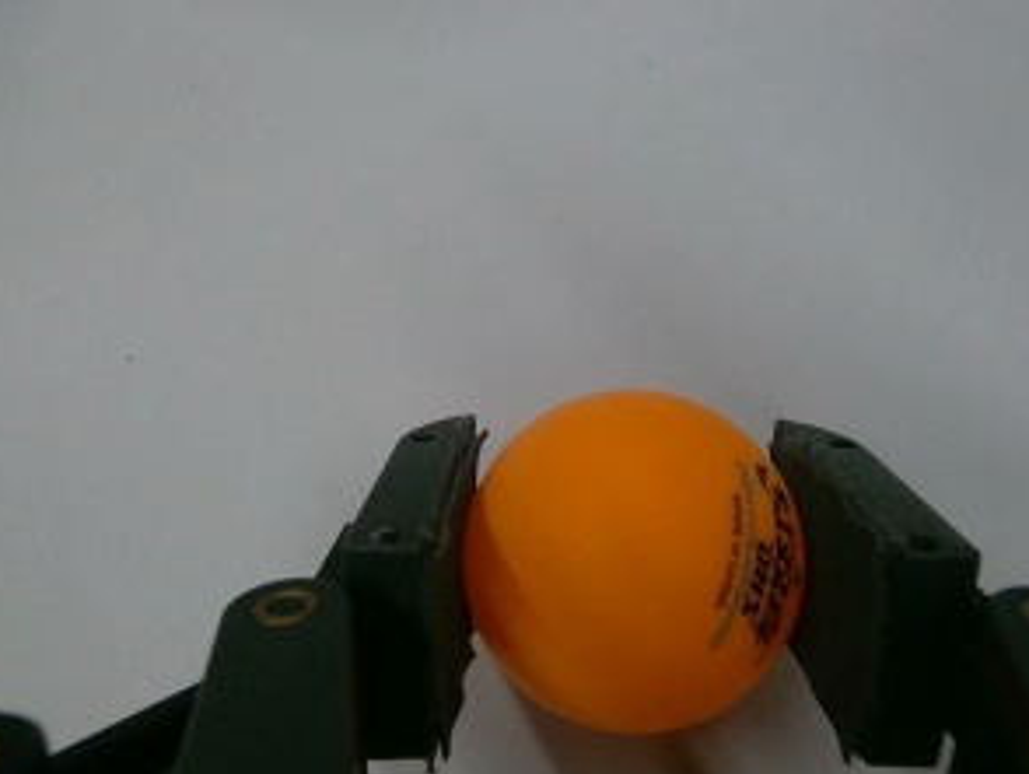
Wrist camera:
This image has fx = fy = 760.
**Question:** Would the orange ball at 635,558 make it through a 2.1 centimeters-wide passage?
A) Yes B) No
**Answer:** B) No

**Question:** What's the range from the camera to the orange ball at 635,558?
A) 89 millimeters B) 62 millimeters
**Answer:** B) 62 millimeters

